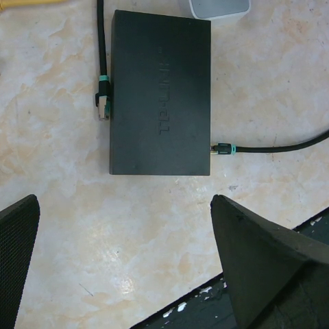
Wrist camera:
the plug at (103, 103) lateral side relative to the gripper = left
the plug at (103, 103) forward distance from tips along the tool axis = 6.0 inches
